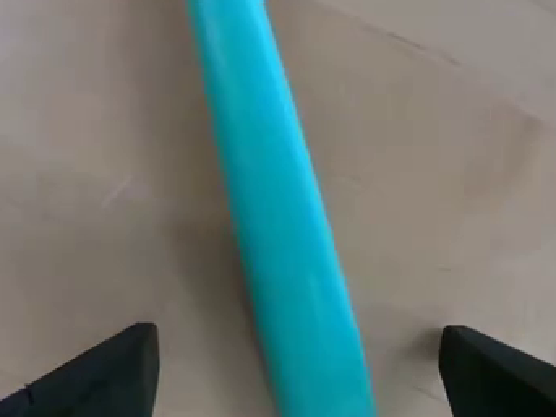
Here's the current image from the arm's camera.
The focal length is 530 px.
To point right at the teal stick at (284, 275), I need to shift 1 centimetre to the left and 2 centimetres up.
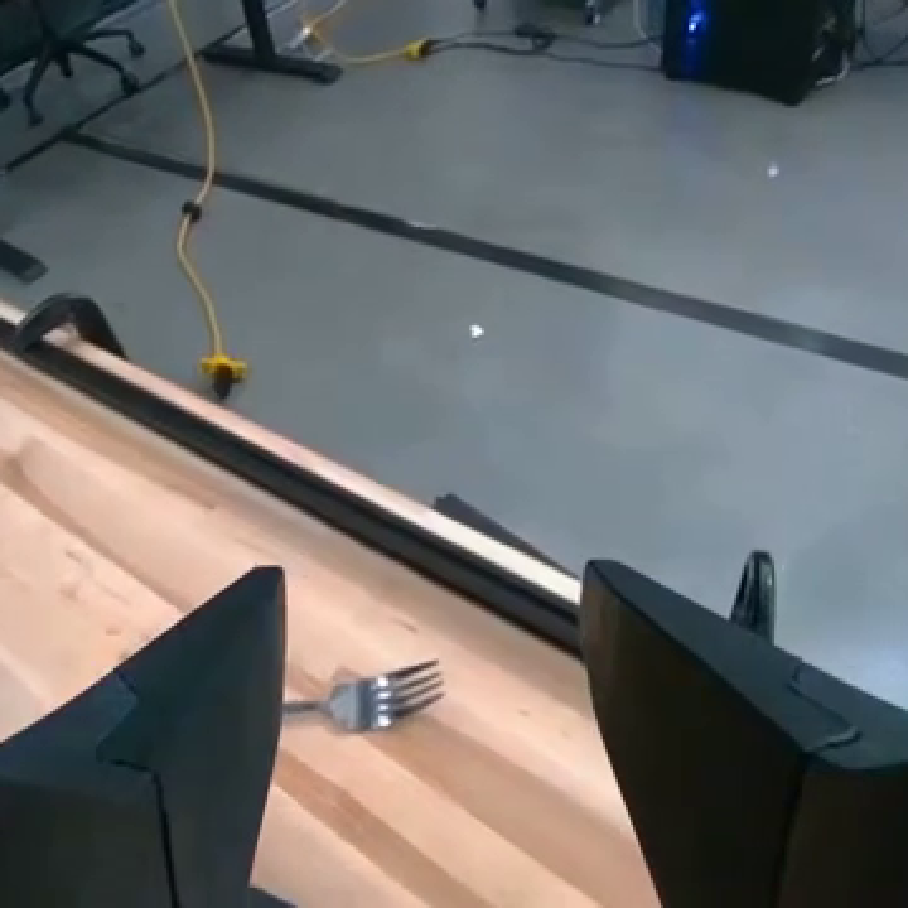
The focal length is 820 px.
To point right at the fork at (364, 697), I need to shift 0 centimetres to the left and 22 centimetres down.
